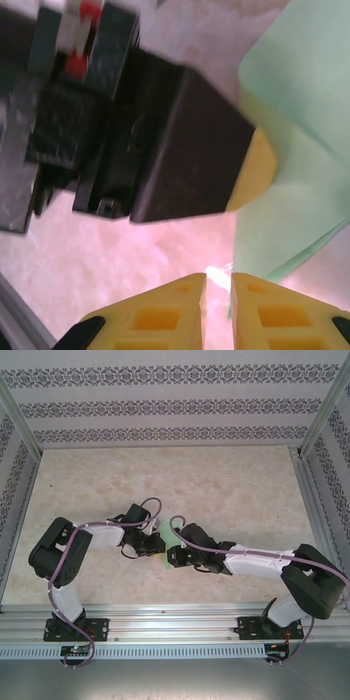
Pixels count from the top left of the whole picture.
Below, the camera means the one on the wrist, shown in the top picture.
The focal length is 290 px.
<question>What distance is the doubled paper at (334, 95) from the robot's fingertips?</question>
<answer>10.1 cm</answer>
